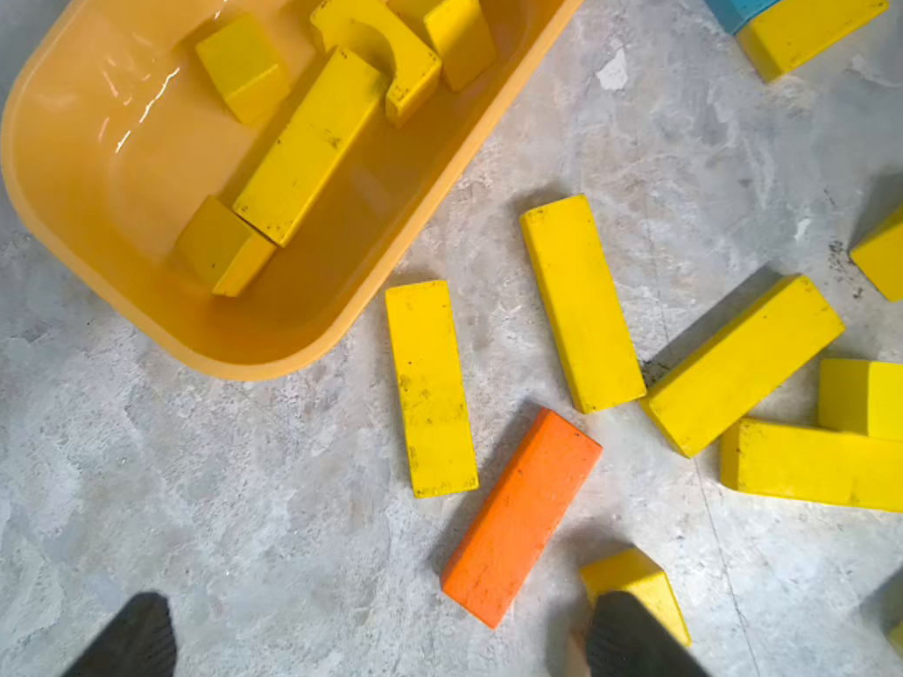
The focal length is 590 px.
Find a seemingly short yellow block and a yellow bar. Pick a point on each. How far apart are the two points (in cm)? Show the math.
Seemingly short yellow block: at (737, 369), depth ~ 26.2 cm
Yellow bar: at (421, 314), depth ~ 26.9 cm
Difference across the image ~ 14.2 cm
Depth difference = 26.9 - 26.2 = 0.7 cm
Straight-line distance = sqrt(difference across the image**2 + depth difference**2) = sqrt(14.2**2 + 0.7**2) = 14.2 cm
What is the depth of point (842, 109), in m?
0.283
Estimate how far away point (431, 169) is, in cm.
28.7
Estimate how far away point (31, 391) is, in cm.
28.7
